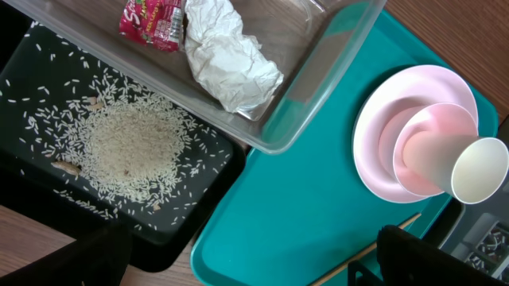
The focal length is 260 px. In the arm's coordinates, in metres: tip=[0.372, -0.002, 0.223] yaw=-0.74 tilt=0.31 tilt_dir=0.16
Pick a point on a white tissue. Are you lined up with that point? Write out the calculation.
White tissue: at (241, 78)
Where the gripper would land: (218, 132)
Offset right in the picture ≈ 0.021 m
Offset up in the picture ≈ 0.062 m
Picture right, in the arm's axes = (cos(yaw), sin(yaw)) = (cos(-0.74), sin(-0.74)) = (0.738, -0.674)
Picture up, in the arm's axes = (-sin(yaw), cos(yaw)) = (0.674, 0.738)
Move = offset right · picture right + offset up · picture up = 0.021 · (0.738, -0.674) + 0.062 · (0.674, 0.738) = (0.057, 0.032) m
New position = tip + move = (0.372, -0.002) + (0.057, 0.032) = (0.429, 0.030) m
Length of the move = √(0.057² + 0.032²) = 0.065 m
Lined up (within 0.02 m)? 0.065 ≥ 0.02, so no
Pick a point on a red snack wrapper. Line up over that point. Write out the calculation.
Red snack wrapper: at (151, 21)
Where the gripper would land: (218, 132)
Offset right in the picture ≈ -0.066 m
Offset up in the picture ≈ 0.117 m
Picture right, in the arm's axes = (cos(yaw), sin(yaw)) = (cos(-0.74), sin(-0.74)) = (0.738, -0.674)
Picture up, in the arm's axes = (-sin(yaw), cos(yaw)) = (0.674, 0.738)
Move = offset right · picture right + offset up · picture up = -0.066 · (0.738, -0.674) + 0.117 · (0.674, 0.738) = (0.030, 0.131) m
New position = tip + move = (0.372, -0.002) + (0.030, 0.131) = (0.402, 0.129) m
Length of the move = √(0.030² + 0.131²) = 0.134 m
Lined up before moving (within 0.02 m)? 0.134 ≥ 0.02, so no
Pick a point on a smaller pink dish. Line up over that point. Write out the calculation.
Smaller pink dish: at (444, 118)
Where the gripper would land: (218, 132)
Offset right in the picture ≈ 0.287 m
Offset up in the picture ≈ 0.016 m
Picture right, in the arm's axes = (cos(yaw), sin(yaw)) = (cos(-0.74), sin(-0.74)) = (0.738, -0.674)
Picture up, in the arm's axes = (-sin(yaw), cos(yaw)) = (0.674, 0.738)
Move = offset right · picture right + offset up · picture up = 0.287 · (0.738, -0.674) + 0.016 · (0.674, 0.738) = (0.223, -0.182) m
New position = tip + move = (0.372, -0.002) + (0.223, -0.182) = (0.595, -0.184) m
Length of the move = √(0.223² + (-0.182)²) = 0.288 m
Lined up before moving (within 0.02 m)? 0.288 ≥ 0.02, so no
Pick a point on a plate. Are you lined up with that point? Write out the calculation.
Plate: at (426, 84)
Where the gripper would land: (218, 132)
Offset right in the picture ≈ 0.265 m
Offset up in the picture ≈ 0.059 m
Picture right, in the arm's axes = (cos(yaw), sin(yaw)) = (cos(-0.74), sin(-0.74)) = (0.738, -0.674)
Picture up, in the arm's axes = (-sin(yaw), cos(yaw)) = (0.674, 0.738)
Move = offset right · picture right + offset up · picture up = 0.265 · (0.738, -0.674) + 0.059 · (0.674, 0.738) = (0.235, -0.135) m
New position = tip + move = (0.372, -0.002) + (0.235, -0.135) = (0.607, -0.137) m
Length of the move = √(0.235² + (-0.135)²) = 0.271 m
Lined up (within 0.02 m)? 0.271 ≥ 0.02, so no
